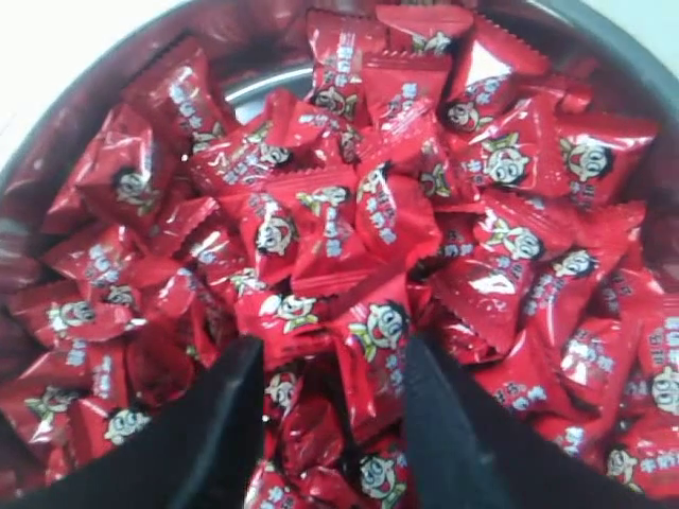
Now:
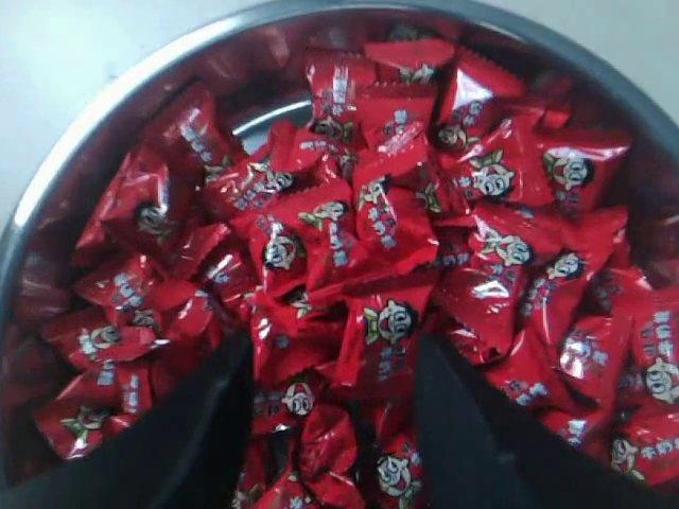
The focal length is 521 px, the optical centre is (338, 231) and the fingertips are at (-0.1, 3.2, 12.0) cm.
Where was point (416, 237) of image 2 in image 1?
[417, 229]
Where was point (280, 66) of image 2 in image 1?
[281, 27]
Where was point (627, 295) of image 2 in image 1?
[638, 298]
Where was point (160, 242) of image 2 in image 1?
[141, 213]
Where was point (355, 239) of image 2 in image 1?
[353, 229]
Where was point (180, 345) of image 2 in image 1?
[159, 326]
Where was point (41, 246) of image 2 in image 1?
[11, 210]
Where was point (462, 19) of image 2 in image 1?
out of view
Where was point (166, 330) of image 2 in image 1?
[144, 309]
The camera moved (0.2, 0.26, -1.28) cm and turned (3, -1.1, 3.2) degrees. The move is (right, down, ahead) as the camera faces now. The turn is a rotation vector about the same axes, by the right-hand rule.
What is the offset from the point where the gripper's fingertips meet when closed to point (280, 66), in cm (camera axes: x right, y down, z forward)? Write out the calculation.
In image 1: (281, 27)
Lens distortion: small
Without the rotation = (281, 27) rotated by (-3, 1.1, -3.2) degrees = (282, 61)
Disparity in y = 61 − 66 = -5 px, too small to triangulate
Depth ≈ 19.5 cm
Right of the camera = (x − centre x) × depth / focal length = (280 − 338) × 19.5 / 521 = -2.2 cm
Down from the camera = (y − centre y) × depth / focal length = (66 − 231) × 19.5 / 521 = -6.2 cm
Offset = (right, down, depth) − fingertips = (-2.2, -6.2, 19.5) − (-0.1, 3.2, 12.0) = (-2.1, -9.4, 7.5) cm
Is that point where the fingertips would close? no
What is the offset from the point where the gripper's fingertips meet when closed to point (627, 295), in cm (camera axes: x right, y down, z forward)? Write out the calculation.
In image 1: (638, 298)
Lens distortion: small
Without the rotation = (638, 298) rotated by (-3, 1.1, -3.2) degrees = (658, 309)
Disparity in x = 658 − 627 = 31 px
Pixels from centre = 658 − 338 = 320 px
Depth = (focal length × move right − pixels from centre × move ahead) / disparity = (521 × 0.2 − 320 × (-1.28)) / 31 = (104.2 − (-409.6)) / 31 = 513.8 / 31 = 16.6 cm
Right of the camera = (x − centre x) × depth / focal length = (627 − 338) × 16.6 / 521 = 9.2 cm
Down from the camera = (y − centre y) × depth / focal length = (295 − 231) × 16.6 / 521 = 2.0 cm
Offset = (right, down, depth) − fingertips = (9.2, 2.0, 16.6) − (-0.1, 3.2, 12.0) = (9.3, -1.2, 4.6) cm
Is that point where the fingertips would close? no
